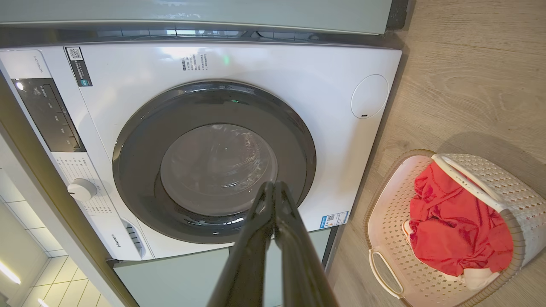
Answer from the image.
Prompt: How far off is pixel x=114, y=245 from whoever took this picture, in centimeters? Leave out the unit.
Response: 60.2

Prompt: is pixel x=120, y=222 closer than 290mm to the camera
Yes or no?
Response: no

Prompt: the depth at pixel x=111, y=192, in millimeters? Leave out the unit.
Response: 513

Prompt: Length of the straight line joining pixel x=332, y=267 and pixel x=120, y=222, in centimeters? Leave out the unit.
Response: 93.3

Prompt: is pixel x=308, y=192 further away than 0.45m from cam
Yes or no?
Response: yes

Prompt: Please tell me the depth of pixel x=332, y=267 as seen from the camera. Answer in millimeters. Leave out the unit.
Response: 1030

